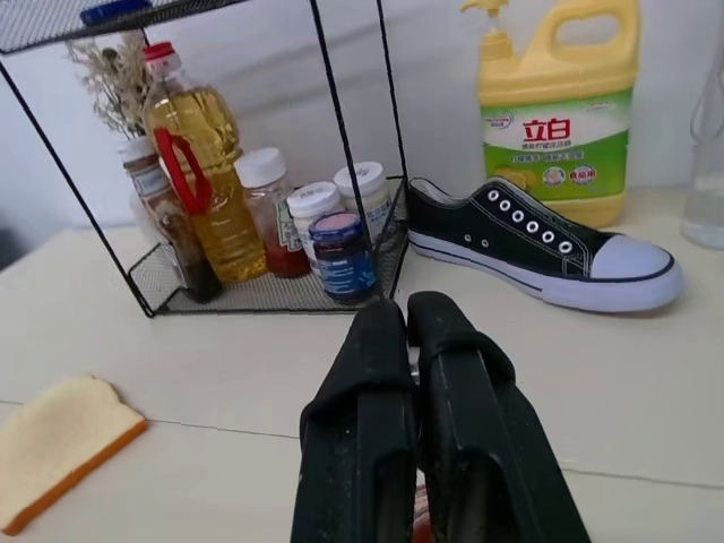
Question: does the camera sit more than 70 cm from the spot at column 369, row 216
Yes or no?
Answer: no

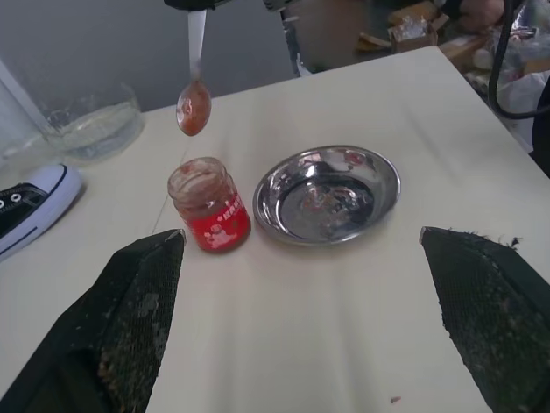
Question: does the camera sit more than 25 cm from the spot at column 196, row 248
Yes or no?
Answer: yes

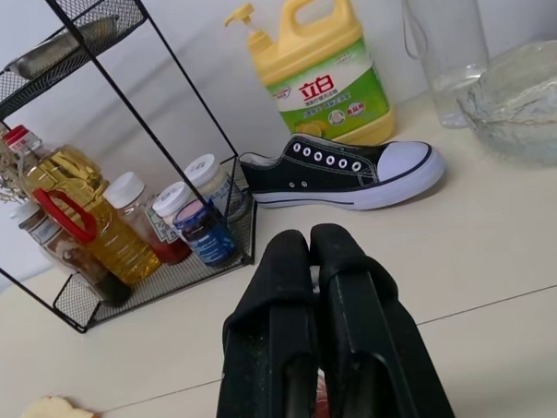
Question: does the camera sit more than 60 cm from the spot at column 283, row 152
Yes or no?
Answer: no

